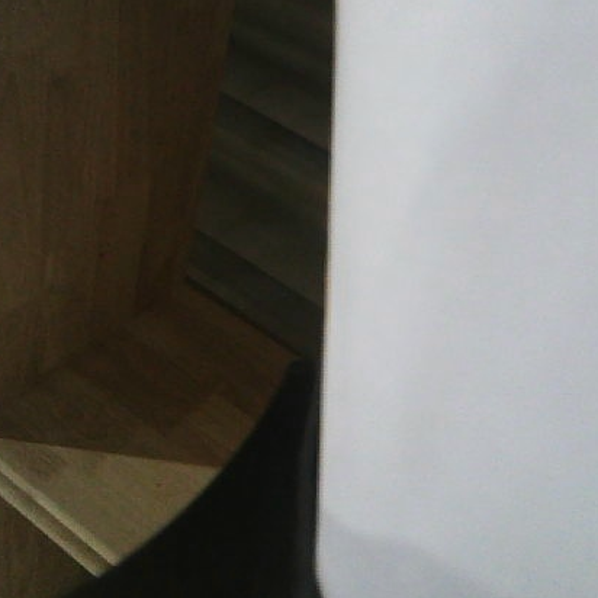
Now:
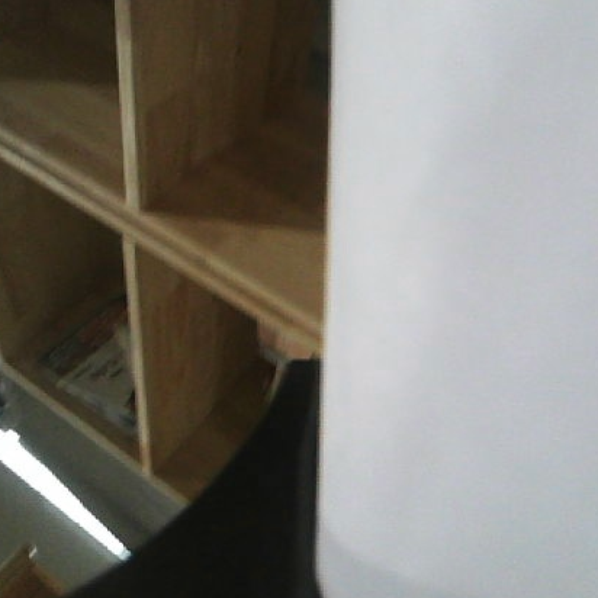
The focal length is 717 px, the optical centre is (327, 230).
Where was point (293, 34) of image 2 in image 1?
[171, 235]
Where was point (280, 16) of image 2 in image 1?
[154, 221]
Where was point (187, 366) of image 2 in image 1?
[34, 577]
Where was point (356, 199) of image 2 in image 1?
moved
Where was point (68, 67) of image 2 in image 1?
out of view
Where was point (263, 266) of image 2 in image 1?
[98, 506]
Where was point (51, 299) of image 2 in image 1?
out of view
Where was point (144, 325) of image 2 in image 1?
out of view
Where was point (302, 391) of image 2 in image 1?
on the gripper
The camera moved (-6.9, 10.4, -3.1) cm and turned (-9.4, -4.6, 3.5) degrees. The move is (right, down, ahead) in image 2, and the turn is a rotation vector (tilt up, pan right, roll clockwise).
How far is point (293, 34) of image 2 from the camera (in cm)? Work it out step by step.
Same point in image 1: (171, 235)
Lens distortion: small
Without the rotation = (171, 235) rotated by (9.4, 4.6, -3.5) degrees = (226, 125)
Shift in y = 125 - 34 = 91 px
Pixels from centre = 125 - 230 = -105 px
Depth = (focal length * move down - pixels from centre * move ahead) / shift = (717 * 10.4 - (-105) * (-3.1)) / 91 = (7456.8 - 325.5) / 91 = 7131.3 / 91 = 78.4 cm
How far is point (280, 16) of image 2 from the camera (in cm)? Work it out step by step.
Same point in image 1: (154, 221)
Lens distortion: small
Without the rotation = (154, 221) rotated by (9.4, 4.6, -3.5) degrees = (208, 112)
Shift in y = 112 - 16 = 96 px
Pixels from centre = 112 - 230 = -118 px
Depth = (focal length * move down - pixels from centre * move ahead) / shift = (717 * 10.4 - (-118) * (-3.1)) / 96 = (7456.8 - 365.8) / 96 = 7091 / 96 = 73.9 cm
